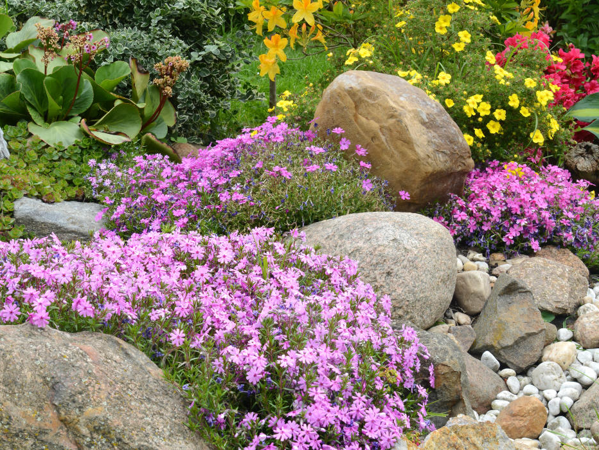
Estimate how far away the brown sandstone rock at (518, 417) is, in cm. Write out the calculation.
Edge pixels: (495, 420), (546, 420)
Physical size ≈ 24.0 cm
Apparent size = 546 - 495 = 51 px
Focal length ≈ 630 px
Depth = focal length × physical size / apparent size = 630 × 24.0 / 51 = 296.5 cm
